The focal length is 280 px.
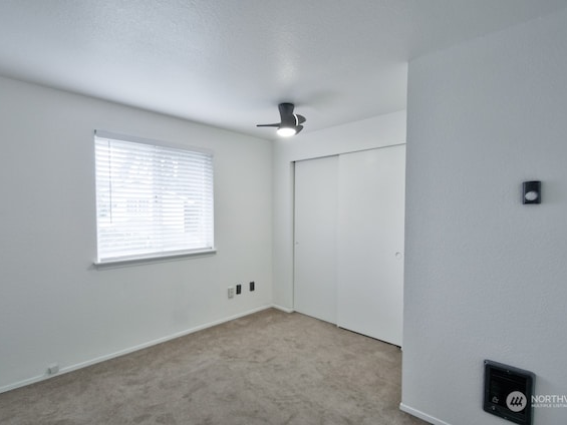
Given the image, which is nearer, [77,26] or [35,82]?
[77,26]

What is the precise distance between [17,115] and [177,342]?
8.21 feet

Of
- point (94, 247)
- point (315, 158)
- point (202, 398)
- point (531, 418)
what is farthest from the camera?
point (315, 158)

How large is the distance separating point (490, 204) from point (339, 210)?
1874 mm

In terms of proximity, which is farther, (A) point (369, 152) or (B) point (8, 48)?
(A) point (369, 152)

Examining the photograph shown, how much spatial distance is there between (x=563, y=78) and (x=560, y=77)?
1cm

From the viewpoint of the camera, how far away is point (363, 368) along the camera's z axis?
255 centimetres

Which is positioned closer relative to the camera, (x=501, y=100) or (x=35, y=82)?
(x=501, y=100)

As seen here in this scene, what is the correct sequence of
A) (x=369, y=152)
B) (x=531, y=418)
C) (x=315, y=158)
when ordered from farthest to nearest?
(x=315, y=158) → (x=369, y=152) → (x=531, y=418)

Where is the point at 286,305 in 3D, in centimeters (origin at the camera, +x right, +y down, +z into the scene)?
(4, 133, 404)

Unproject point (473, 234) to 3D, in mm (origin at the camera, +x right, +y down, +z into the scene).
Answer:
(1148, 130, 1711)

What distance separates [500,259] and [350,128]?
2141mm

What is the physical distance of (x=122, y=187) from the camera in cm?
278

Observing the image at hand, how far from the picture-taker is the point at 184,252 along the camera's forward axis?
3.24 meters

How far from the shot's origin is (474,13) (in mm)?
1450

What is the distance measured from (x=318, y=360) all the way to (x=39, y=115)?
322 cm

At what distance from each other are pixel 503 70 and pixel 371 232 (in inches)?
74.5

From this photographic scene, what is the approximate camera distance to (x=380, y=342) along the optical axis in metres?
3.07

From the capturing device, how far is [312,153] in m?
3.70

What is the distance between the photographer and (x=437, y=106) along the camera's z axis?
6.01ft

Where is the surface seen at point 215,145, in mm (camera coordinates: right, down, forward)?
(-848, -829, 3517)

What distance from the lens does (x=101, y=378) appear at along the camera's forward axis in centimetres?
238

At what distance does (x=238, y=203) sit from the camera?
3796 mm
